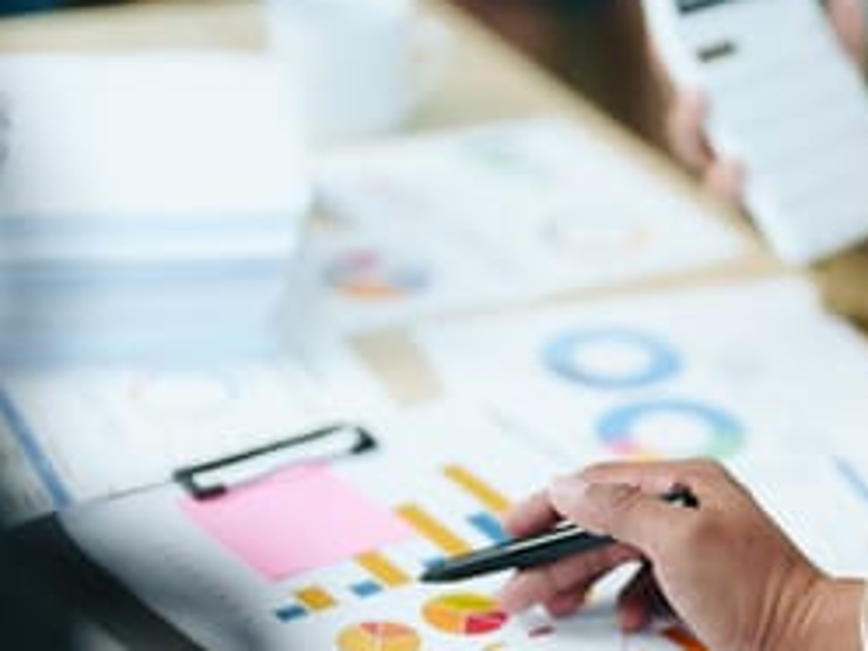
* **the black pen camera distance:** 1.3 meters
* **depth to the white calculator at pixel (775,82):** 1.6 meters
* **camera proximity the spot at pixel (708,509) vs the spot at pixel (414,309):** The spot at pixel (708,509)
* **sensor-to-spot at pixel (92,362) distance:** 1.4 meters
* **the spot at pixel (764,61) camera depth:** 1.6 meters
